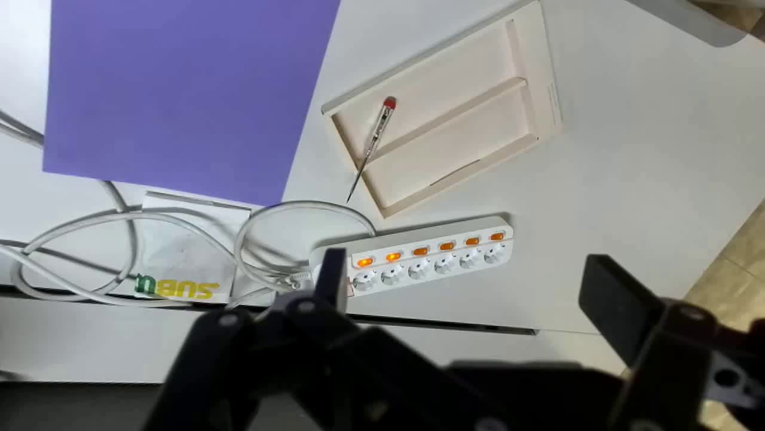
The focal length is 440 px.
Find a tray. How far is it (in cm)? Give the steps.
Position in the image: (545, 66)
Edges: (354, 161), (551, 61)
Apparent size = √((551 − 354)² + (161 − 61)²) = 221 px
Real size ≈ 28.2 cm
Depth = focal length × real size ÷ apparent size = 440 × 28.2 ÷ 221 = 56.1 cm
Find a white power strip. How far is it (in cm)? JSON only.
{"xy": [431, 255], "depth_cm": 66.3}
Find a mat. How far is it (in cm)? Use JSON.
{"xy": [184, 89], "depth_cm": 48.1}
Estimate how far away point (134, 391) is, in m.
0.68
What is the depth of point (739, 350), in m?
0.11
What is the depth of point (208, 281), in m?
0.60
